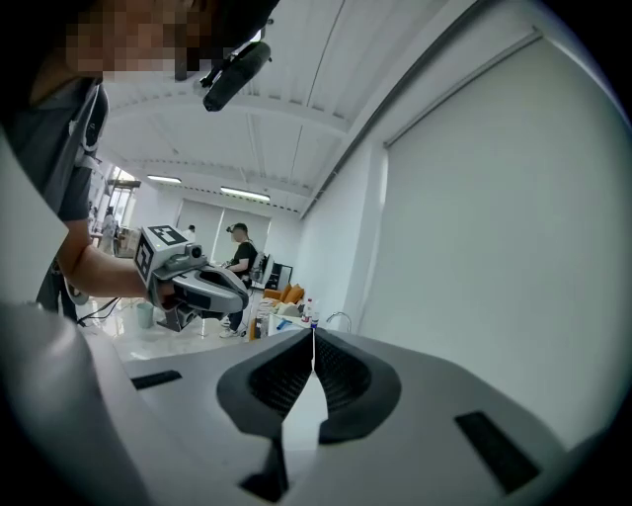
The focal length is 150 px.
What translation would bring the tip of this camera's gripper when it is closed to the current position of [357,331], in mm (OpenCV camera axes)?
(304, 515, 877)

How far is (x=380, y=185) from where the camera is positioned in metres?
1.025

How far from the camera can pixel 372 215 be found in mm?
1006

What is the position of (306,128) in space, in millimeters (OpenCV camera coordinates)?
(-103, -1262, 1266)

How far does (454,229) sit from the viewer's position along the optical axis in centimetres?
49.6

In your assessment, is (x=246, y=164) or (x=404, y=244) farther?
(x=246, y=164)

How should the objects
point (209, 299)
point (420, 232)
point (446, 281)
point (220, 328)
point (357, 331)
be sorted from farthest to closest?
1. point (220, 328)
2. point (357, 331)
3. point (420, 232)
4. point (446, 281)
5. point (209, 299)

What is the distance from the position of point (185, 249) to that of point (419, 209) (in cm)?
96.2

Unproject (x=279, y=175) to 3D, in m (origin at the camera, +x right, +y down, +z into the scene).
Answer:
(-0.615, -1.295, 2.300)

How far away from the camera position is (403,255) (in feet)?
2.566

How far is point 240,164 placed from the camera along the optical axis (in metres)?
2.075

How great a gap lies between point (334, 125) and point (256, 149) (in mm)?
1125

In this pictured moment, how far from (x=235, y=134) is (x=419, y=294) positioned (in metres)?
2.360

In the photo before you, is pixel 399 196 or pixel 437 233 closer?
pixel 437 233

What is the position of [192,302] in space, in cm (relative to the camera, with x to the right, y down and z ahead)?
(-15.9, 6.4, 15.2)

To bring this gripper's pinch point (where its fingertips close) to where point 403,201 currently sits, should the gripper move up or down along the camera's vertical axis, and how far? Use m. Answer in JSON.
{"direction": "up", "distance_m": 0.380}

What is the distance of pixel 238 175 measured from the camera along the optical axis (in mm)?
2215

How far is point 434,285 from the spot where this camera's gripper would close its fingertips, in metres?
0.705

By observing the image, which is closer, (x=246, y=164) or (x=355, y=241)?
(x=355, y=241)

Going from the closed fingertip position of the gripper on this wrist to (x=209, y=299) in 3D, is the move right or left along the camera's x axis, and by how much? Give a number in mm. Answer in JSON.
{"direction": "left", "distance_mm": 125}

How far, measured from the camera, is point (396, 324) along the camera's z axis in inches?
27.97

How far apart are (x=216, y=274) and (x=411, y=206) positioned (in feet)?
3.153

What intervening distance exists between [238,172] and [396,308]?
2857 mm

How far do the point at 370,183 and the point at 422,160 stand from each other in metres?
0.386

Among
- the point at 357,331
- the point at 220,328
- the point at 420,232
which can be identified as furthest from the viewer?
the point at 220,328

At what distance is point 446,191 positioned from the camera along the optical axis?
1.783ft

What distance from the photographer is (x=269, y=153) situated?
1.766 meters
